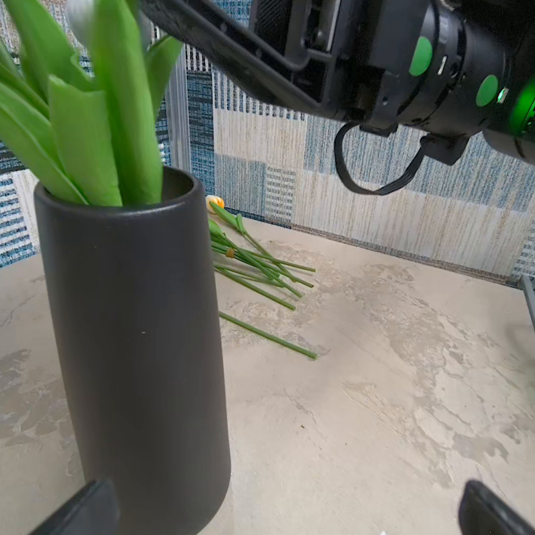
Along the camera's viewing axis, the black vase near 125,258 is 5.6 in out.
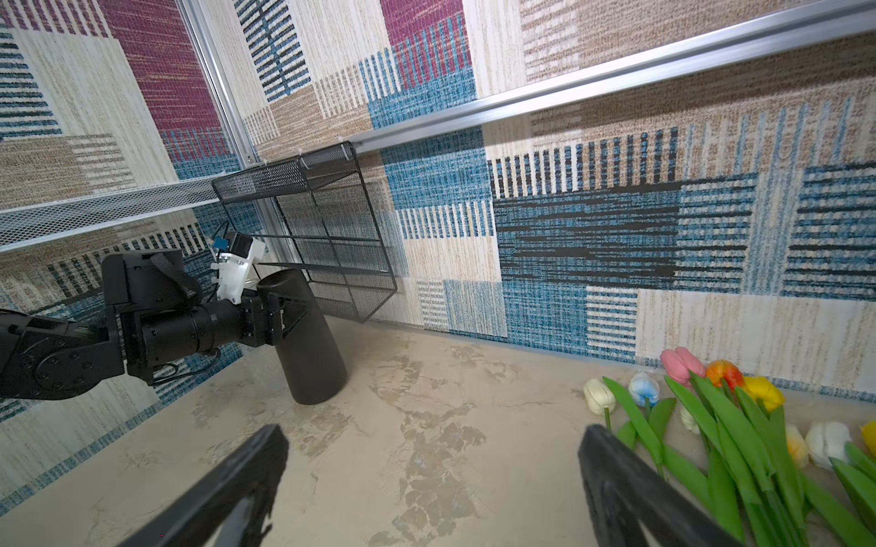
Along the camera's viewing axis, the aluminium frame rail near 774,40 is 10.6 in out.
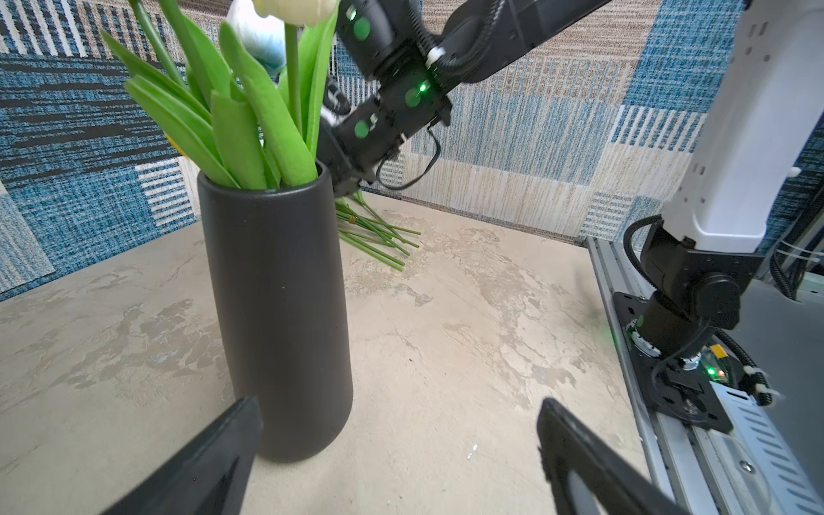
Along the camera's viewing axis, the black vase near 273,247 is 5.9 in out.
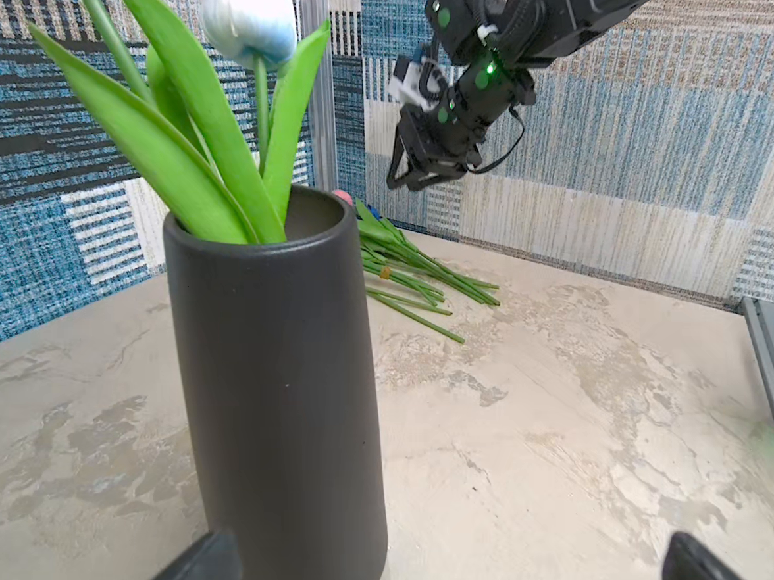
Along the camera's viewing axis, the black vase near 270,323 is 6.1 in out.
